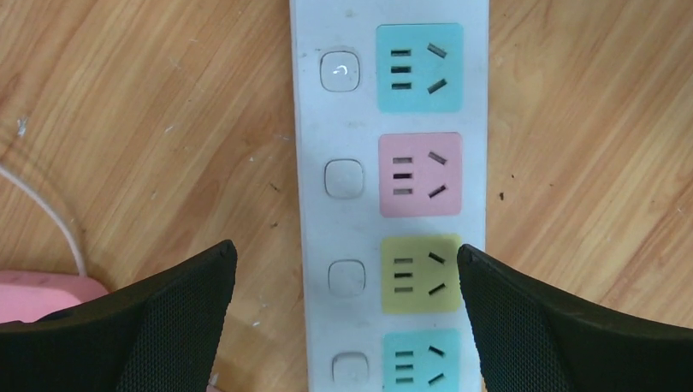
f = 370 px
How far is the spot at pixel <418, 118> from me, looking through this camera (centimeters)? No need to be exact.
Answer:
15 cm
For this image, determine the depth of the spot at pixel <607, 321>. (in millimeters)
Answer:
70 mm
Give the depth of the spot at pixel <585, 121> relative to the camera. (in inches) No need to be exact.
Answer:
7 in
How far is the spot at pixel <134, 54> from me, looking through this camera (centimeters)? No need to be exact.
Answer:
17 cm
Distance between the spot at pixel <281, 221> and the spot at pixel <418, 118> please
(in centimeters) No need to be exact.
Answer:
8 cm
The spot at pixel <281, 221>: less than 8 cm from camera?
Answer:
no
